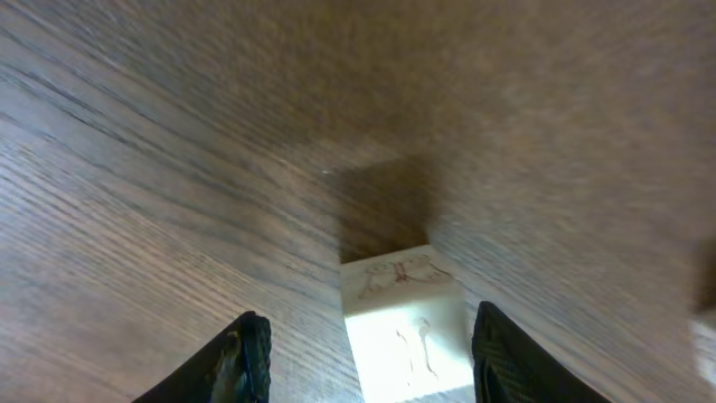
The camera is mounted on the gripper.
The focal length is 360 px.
the spot at pixel x=85, y=277 distance to camera (cm): 11.3
dist the spot at pixel x=478, y=319 to the spot at pixel x=85, y=277 (cm): 11.8
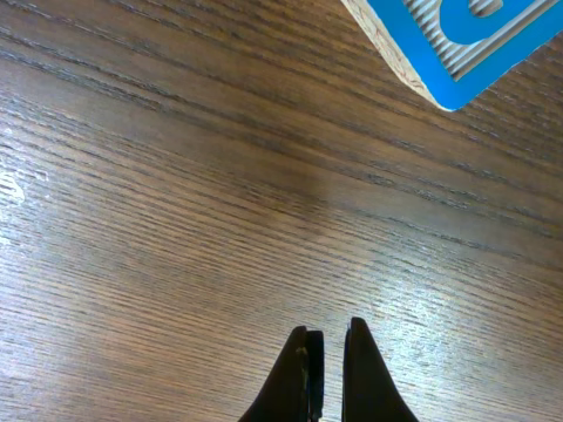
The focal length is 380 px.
the spot at pixel x=453, y=376 distance to camera (cm): 13.4
dist the spot at pixel x=207, y=243 to the spot at pixel x=453, y=376 (cm): 10.2
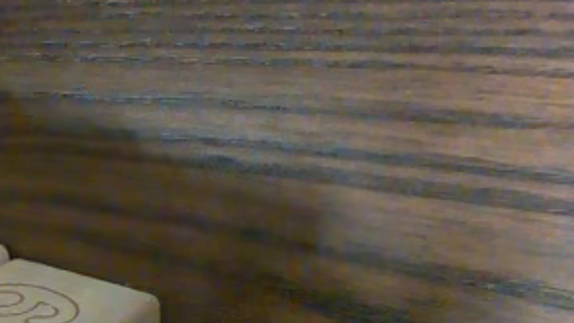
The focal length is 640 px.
the spot at pixel x=314, y=302 distance to camera (cm): 9.0
dist the spot at pixel x=500, y=155 to the spot at pixel x=416, y=198 (cm): 1.0
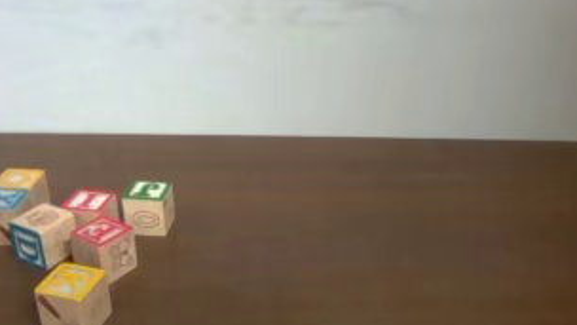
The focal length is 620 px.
the spot at pixel x=300, y=94 distance to camera (cm): 61.5
dist the spot at pixel x=143, y=303 to the spot at pixel x=416, y=232 (cm): 21.3
